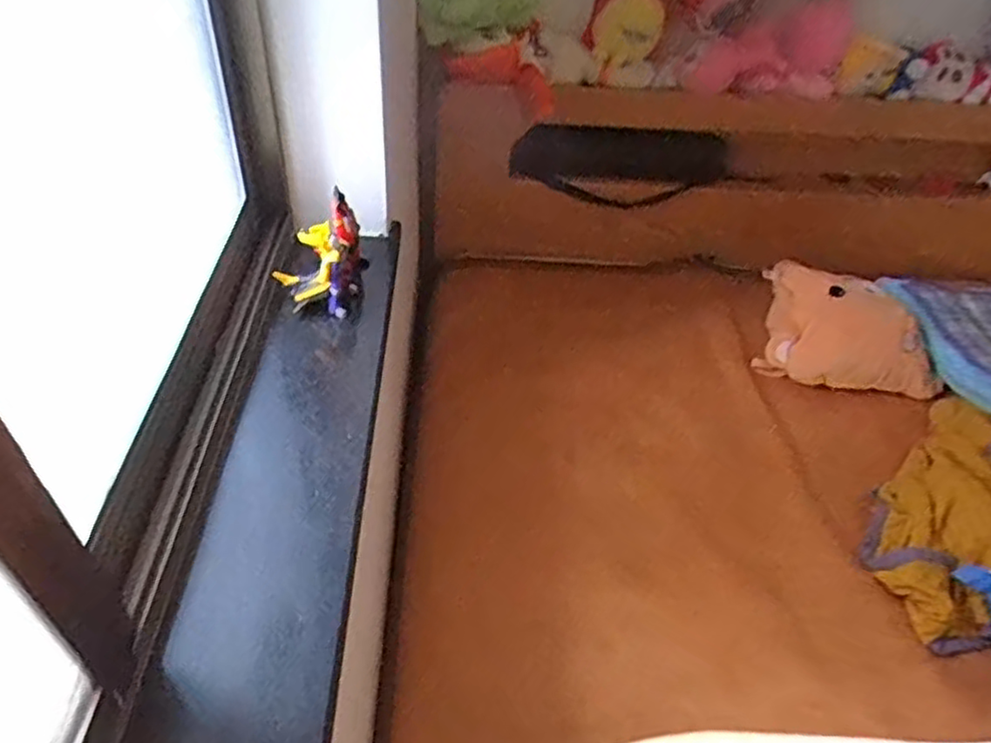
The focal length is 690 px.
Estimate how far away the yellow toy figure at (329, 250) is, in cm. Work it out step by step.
Endpoints: (355, 214), (294, 311)
True span ≈ 15.7 cm
Span in pixels = sqrt((355 - 294)^2 + (311 - 214)^2) = 115 px
Distance from the camera = focal length * true span / span in pixels = 690 * 15.7 / 115 = 94.2 cm
